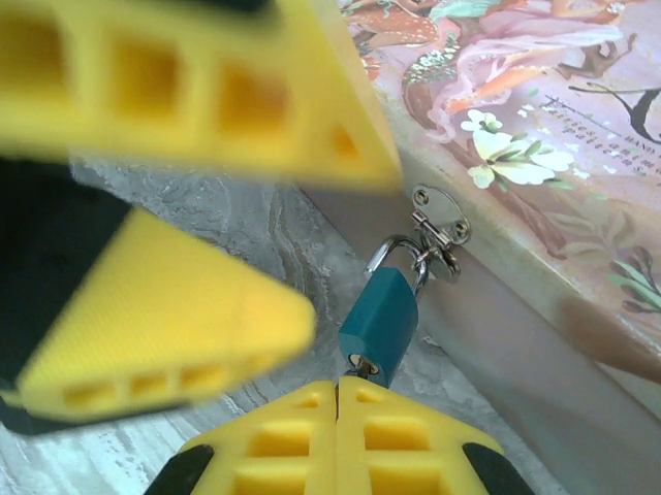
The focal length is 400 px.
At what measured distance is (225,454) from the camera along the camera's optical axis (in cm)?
6.2

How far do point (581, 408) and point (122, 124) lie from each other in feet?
0.419

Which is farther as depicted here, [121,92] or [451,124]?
[451,124]

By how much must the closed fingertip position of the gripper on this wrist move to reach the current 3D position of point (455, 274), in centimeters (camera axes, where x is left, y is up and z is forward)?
(-3.8, 2.7, 3.4)

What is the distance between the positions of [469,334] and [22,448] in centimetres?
17.4

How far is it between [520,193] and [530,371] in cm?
5.6

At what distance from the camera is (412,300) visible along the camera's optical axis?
11.7cm

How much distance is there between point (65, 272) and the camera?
89mm

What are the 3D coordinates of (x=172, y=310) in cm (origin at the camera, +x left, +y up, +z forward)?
(3.7, -1.5, 9.4)

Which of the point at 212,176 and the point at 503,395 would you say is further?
the point at 212,176

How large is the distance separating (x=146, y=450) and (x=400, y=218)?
12.9 cm

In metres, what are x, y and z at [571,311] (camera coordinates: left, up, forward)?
(-0.057, -0.015, 0.095)

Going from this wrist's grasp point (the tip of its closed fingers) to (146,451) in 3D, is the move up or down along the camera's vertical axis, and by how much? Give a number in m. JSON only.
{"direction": "down", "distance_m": 0.042}

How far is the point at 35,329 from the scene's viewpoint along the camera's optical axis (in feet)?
0.262

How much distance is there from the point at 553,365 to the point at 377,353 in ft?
0.169

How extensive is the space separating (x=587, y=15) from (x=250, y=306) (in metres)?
0.174

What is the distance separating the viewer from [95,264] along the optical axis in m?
0.093

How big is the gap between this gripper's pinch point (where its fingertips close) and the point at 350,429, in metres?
0.025

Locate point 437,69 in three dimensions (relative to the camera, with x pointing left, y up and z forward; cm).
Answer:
(-3.8, 6.5, 14.5)

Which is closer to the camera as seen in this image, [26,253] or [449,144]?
[26,253]

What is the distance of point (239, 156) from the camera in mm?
54

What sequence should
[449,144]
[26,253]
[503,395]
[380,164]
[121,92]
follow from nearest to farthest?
[121,92], [380,164], [26,253], [449,144], [503,395]

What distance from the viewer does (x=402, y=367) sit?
16.7cm

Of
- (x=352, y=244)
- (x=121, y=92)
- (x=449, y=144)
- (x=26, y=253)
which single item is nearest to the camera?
(x=121, y=92)

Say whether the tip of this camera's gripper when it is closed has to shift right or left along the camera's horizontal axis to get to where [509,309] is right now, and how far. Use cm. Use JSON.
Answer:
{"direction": "right", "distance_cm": 5.0}

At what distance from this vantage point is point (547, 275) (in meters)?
0.097

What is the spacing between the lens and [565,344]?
0.103 meters
